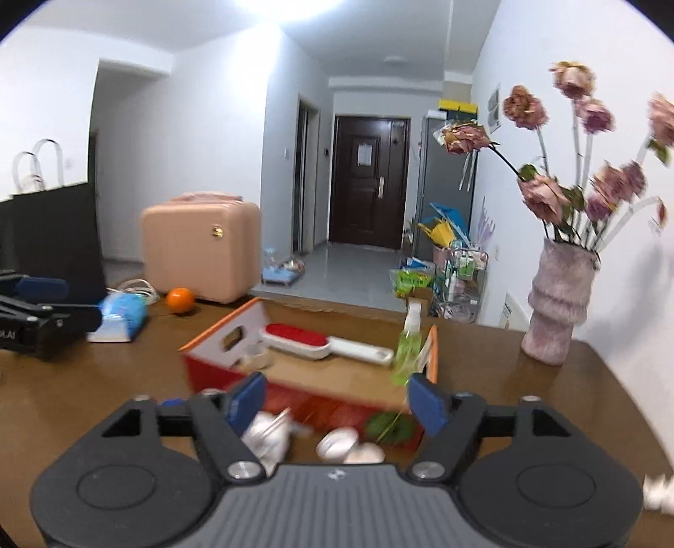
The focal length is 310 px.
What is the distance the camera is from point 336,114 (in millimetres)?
4204

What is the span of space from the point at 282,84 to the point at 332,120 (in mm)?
1807

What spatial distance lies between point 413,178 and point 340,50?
2187 millimetres

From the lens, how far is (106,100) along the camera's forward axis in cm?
266.2

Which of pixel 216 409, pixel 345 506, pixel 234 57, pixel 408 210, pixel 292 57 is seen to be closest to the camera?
pixel 345 506

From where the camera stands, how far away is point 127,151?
2865mm

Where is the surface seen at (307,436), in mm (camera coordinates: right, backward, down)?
(-37, -353, 159)

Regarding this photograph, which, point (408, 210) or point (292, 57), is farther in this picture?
point (408, 210)

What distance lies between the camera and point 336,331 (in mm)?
544

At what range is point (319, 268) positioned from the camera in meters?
3.679

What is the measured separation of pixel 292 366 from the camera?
489 mm

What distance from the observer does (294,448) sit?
0.332m

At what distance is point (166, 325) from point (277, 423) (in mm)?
397

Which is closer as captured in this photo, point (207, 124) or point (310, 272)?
point (207, 124)

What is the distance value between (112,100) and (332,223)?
3.924 meters

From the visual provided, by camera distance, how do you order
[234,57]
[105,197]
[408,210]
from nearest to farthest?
1. [234,57]
2. [105,197]
3. [408,210]

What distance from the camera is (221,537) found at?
0.037 m

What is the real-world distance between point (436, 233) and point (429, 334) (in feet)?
7.542

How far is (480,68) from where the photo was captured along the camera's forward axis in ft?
6.954

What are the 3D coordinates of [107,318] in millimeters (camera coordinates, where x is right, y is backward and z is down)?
(-441, -480, 26)

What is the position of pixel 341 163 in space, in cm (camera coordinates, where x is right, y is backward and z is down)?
(4.9, -450.2, -217.4)

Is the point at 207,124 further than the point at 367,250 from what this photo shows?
No

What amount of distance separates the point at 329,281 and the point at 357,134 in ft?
8.489
